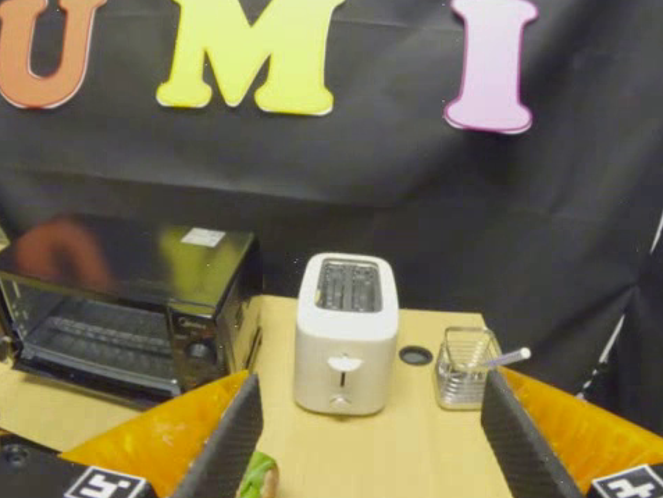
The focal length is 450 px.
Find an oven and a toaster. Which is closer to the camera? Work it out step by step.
Oven: pixel (116, 301), depth ≈ 40.3 cm
Toaster: pixel (339, 327), depth ≈ 46.1 cm
Comparison: 40.3 < 46.1
Closer to the camera: oven
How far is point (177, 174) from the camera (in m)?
0.814
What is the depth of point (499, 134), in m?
0.773
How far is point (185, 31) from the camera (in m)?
0.746
